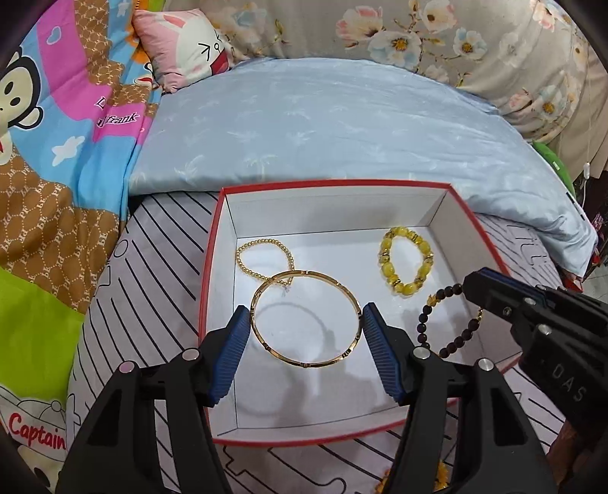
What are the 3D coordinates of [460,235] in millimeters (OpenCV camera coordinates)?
(157, -11, 198)

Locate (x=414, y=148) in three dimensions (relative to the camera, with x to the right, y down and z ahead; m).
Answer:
(0.168, -0.150, 0.305)

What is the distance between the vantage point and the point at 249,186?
0.188m

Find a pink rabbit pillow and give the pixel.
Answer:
(190,42)

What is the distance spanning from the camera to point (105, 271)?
195 mm

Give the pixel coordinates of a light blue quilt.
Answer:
(323, 133)

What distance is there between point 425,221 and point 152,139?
1.403 feet

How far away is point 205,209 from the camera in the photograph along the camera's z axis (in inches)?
9.95

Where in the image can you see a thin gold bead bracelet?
(240, 262)

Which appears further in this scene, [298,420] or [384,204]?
[384,204]

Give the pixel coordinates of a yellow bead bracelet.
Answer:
[388,274]

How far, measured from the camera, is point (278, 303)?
0.620ft

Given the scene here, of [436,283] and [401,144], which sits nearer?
[436,283]

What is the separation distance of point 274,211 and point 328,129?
18.9 cm

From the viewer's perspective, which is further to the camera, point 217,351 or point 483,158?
point 483,158

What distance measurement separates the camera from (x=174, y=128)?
32.2cm

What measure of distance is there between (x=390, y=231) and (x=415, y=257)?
0.039 meters

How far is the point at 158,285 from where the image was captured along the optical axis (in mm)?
190

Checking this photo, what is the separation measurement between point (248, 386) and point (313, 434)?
71 mm

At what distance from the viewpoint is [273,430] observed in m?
0.122

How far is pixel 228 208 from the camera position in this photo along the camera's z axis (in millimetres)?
198

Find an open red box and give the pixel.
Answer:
(334,185)

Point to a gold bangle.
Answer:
(303, 275)
